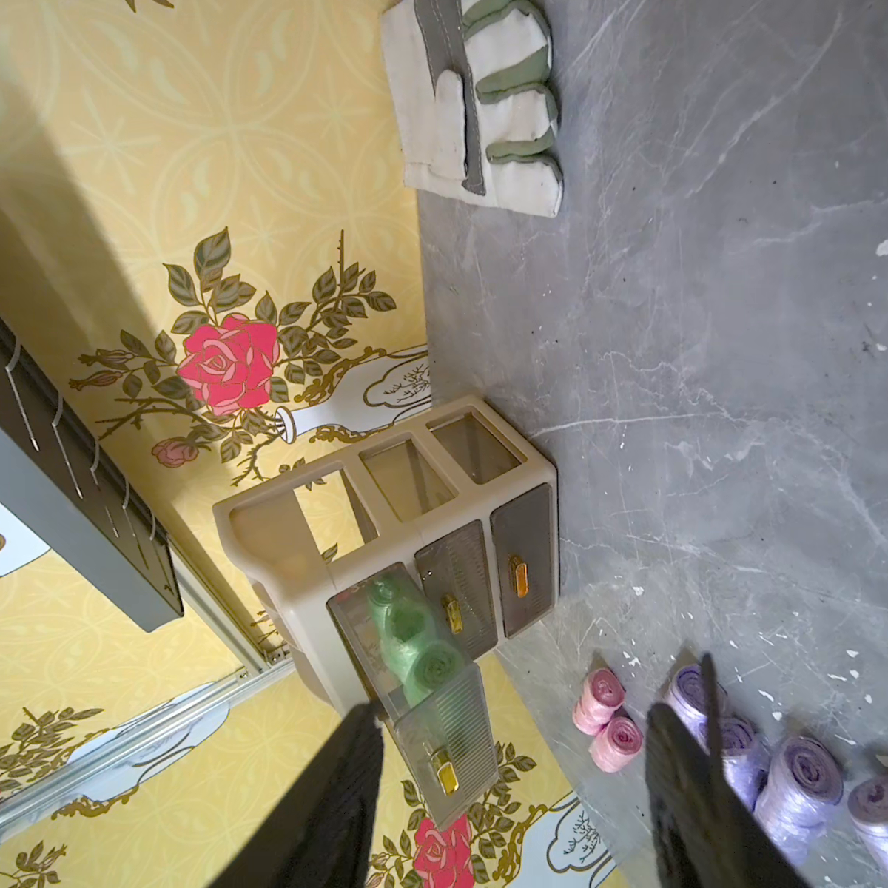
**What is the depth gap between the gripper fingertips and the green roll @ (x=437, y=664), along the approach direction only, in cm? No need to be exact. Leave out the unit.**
19

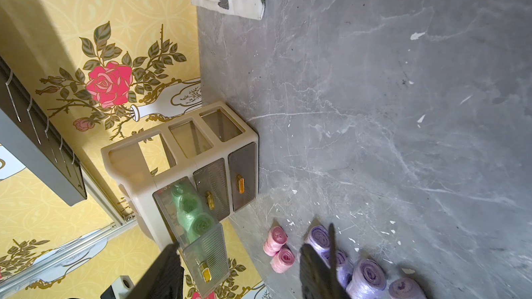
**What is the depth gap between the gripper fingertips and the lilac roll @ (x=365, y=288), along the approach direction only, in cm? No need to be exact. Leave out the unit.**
11

